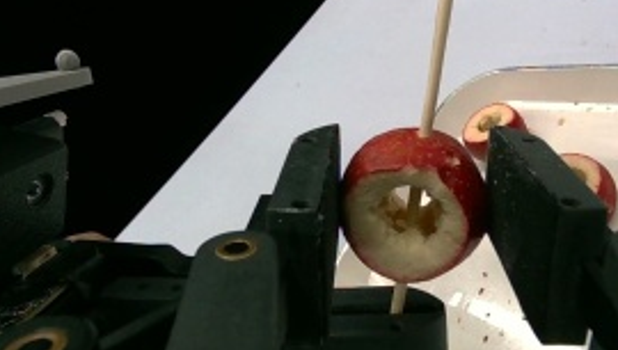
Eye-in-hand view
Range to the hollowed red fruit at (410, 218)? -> around 8.3 cm
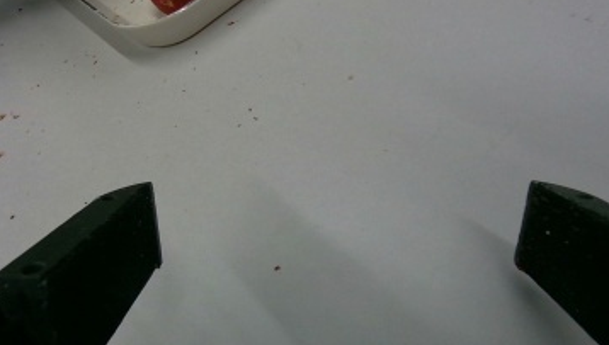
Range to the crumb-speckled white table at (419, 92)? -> around 14.3 cm
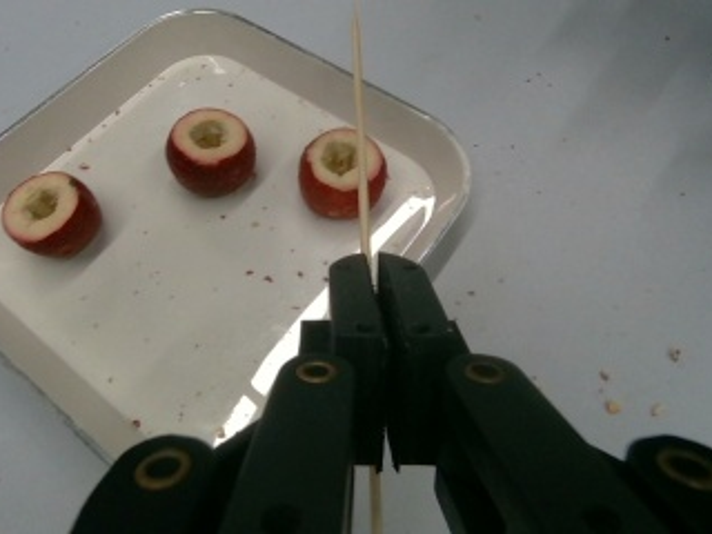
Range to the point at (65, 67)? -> around 20.8 cm
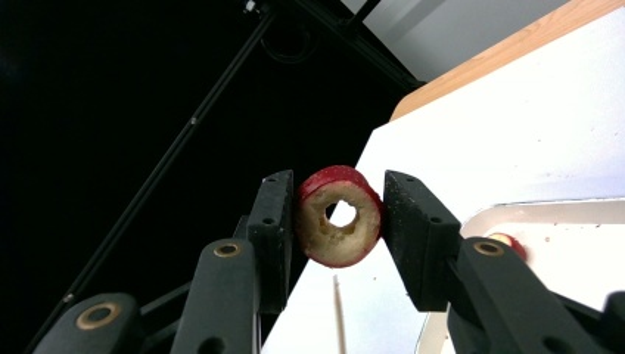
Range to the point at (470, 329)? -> around 6.4 cm
